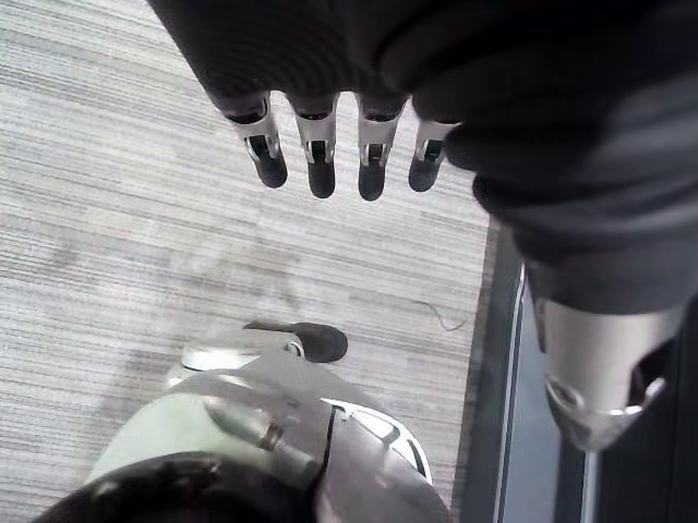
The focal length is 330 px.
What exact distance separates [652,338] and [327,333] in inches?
19.39

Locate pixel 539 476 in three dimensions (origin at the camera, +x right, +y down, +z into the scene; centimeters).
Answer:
(26.1, 30.0, 48.3)

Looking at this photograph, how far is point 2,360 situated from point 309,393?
0.60m

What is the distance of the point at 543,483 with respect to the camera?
1.584 feet

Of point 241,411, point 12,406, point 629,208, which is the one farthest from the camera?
point 12,406

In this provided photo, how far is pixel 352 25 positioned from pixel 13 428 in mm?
700

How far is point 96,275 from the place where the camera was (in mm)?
515

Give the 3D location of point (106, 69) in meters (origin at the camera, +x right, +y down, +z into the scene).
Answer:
(-0.421, -0.335, 0.549)

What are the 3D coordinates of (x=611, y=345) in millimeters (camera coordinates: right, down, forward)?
(53, 16, 70)

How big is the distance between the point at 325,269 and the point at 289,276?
0.06 metres

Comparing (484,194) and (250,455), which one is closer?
(484,194)

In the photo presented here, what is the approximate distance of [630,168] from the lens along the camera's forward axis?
0.05 meters

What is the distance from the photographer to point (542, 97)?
5.0 cm

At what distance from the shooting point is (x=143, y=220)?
21.17 inches

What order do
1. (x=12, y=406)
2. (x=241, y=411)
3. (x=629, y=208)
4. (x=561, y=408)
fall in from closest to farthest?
(x=629, y=208) < (x=561, y=408) < (x=241, y=411) < (x=12, y=406)

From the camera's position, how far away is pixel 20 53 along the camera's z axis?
1.720ft

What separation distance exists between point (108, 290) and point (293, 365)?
0.48m

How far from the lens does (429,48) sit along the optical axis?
0.179ft

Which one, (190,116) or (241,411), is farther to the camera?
(190,116)

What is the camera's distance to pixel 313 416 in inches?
5.12

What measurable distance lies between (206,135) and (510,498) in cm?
73.8

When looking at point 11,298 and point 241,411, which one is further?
point 11,298

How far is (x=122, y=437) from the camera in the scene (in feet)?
0.41
